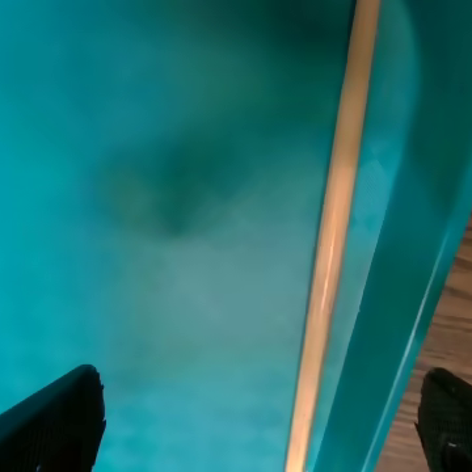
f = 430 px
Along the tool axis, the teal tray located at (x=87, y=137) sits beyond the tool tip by 35 mm.
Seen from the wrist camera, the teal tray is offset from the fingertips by 44 mm to the left.
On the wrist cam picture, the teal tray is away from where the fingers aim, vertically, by 49 mm up.
